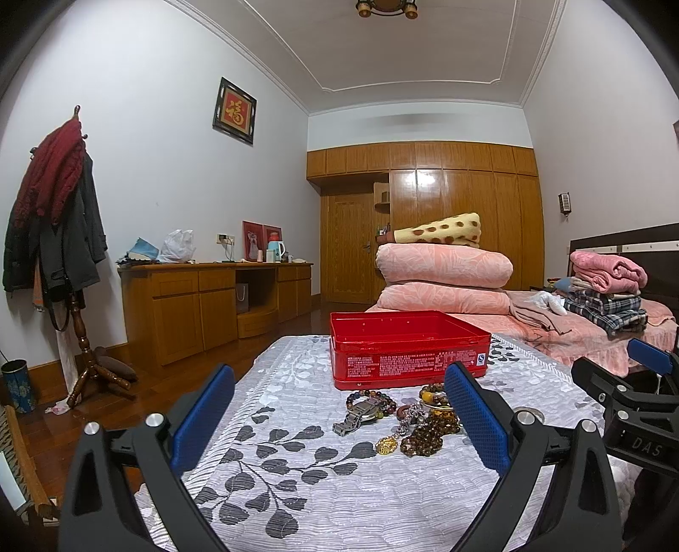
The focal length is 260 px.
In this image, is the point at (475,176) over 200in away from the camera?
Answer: No
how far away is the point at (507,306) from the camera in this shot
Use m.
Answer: Roughly 1.010m
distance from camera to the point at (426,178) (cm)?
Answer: Roughly 326.9cm
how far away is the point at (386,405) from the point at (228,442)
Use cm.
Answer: Roughly 18.2cm
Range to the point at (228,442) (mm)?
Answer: Roughly 203mm
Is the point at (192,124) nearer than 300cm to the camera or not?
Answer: Yes
